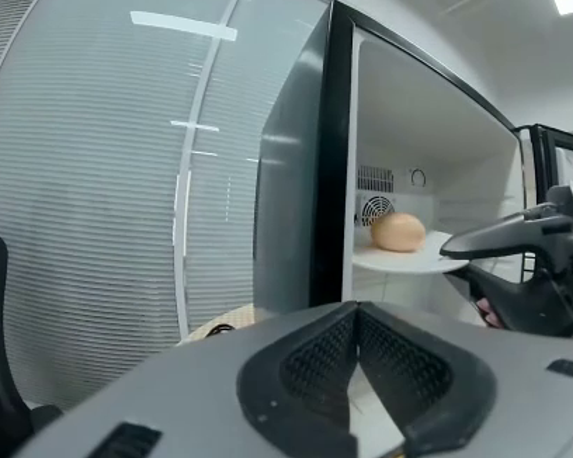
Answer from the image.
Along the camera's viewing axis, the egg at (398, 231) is 20.9 centimetres out.
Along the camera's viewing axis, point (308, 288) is 13.0 centimetres out.
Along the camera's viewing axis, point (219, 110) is 80.9 centimetres out.
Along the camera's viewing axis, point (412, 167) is 39.2 centimetres out.
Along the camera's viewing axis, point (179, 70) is 73.2 centimetres out.
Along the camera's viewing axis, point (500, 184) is 25.3 centimetres out.
